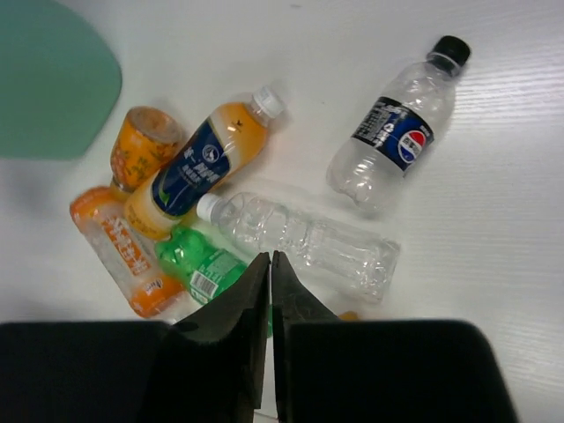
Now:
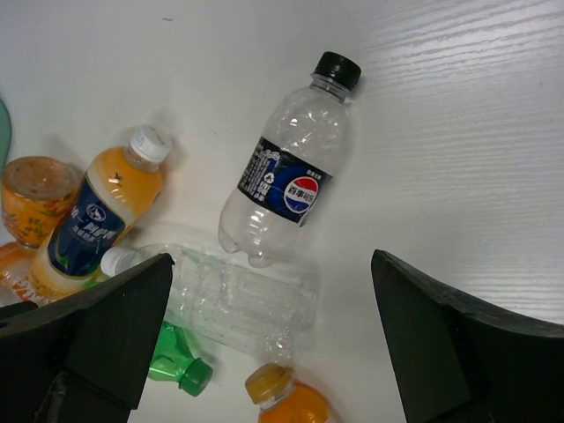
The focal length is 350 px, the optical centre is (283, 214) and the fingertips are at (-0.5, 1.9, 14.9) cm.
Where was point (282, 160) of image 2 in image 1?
[403, 113]
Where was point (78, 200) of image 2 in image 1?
[193, 143]
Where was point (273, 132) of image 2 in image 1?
[395, 92]
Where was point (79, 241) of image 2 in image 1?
[185, 180]
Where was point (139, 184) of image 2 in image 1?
[253, 134]
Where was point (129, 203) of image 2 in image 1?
[238, 151]
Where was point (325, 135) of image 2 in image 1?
[438, 99]
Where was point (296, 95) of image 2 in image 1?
[417, 66]
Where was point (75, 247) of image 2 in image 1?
[179, 185]
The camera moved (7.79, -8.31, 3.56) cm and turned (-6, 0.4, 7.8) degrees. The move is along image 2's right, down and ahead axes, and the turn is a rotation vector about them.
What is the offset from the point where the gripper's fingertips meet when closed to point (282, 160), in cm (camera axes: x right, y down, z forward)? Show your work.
Same point in image 1: (403, 113)
Lens distortion: small
Corrected for the turn = (403, 113) rotated by (6, -0.4, -7.8) degrees = (387, 56)
Parallax in x = 387 - 282 = 105 px
Pixels from centre = 387 - 283 = 104 px
Depth = (focal length * move right - pixels from centre * move ahead) / parallax = (350 * 7.79 - 104 * 3.56) / 105 = (2726.5 - 370.24) / 105 = 2356.26 / 105 = 22.4 cm
Right of the camera = (x - centre x) * depth / focal length = (282 - 283) * 22.4 / 350 = -0.1 cm
Down from the camera = (y - centre y) * depth / focal length = (160 - 214) * 22.4 / 350 = -3.5 cm
From the fingertips = (right, down, depth) - fingertips = (-0.1, -3.5, 22.4) - (-0.5, 1.9, 14.9) = (0.4, -5.4, 7.5) cm
Between the fingers? no
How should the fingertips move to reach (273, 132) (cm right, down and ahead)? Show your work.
Same point in image 1: (395, 92)
Lens distortion: small
Corrected for the turn = (395, 92) rotated by (6, -0.4, -7.8) degrees = (376, 35)
Parallax in x = 376 - 273 = 103 px
Pixels from centre = 376 - 283 = 93 px
Depth = (focal length * move right - pixels from centre * move ahead) / parallax = (350 * 7.79 - 93 * 3.56) / 103 = (2726.5 - 331.08) / 103 = 2395.42 / 103 = 23.3 cm
Right of the camera = (x - centre x) * depth / focal length = (273 - 283) * 23.3 / 350 = -0.7 cm
Down from the camera = (y - centre y) * depth / focal length = (132 - 214) * 23.3 / 350 = -5.5 cm
From the fingertips = (right, down, depth) - fingertips = (-0.7, -5.5, 23.3) - (-0.5, 1.9, 14.9) = (-0.2, -7.4, 8.4) cm
Between the fingers? no
